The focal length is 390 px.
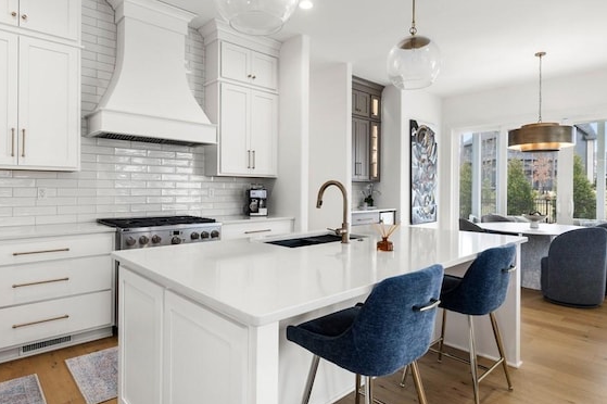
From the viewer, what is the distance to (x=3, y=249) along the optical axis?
2.57 metres

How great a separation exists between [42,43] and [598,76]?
645 cm

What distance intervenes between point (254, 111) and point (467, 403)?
3257 millimetres

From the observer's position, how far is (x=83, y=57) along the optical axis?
3.36 meters

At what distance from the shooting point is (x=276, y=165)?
14.4 ft

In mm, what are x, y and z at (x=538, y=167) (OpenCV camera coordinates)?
(3627, -529, 5977)

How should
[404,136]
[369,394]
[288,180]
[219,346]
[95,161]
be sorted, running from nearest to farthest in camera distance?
[219,346]
[369,394]
[95,161]
[288,180]
[404,136]

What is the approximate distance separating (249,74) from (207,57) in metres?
0.46

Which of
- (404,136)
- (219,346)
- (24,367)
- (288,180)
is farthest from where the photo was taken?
(404,136)

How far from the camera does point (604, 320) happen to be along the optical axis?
11.4 feet

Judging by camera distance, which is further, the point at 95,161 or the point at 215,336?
the point at 95,161

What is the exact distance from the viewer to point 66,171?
310cm

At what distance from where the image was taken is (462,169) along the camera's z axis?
6907 mm

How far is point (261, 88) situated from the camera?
13.9 ft

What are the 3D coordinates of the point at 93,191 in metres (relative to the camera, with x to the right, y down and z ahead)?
(-1.83, -0.09, 3.42)

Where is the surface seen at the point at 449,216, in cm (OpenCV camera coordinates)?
(259, 26, 688)

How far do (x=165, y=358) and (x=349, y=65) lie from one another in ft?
14.4

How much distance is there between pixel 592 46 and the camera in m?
4.41

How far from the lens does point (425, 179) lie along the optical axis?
6444mm

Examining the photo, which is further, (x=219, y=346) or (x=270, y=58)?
(x=270, y=58)

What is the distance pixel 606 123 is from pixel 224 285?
6.21m

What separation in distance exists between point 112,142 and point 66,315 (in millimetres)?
1511

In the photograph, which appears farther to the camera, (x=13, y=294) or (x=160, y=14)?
(x=160, y=14)
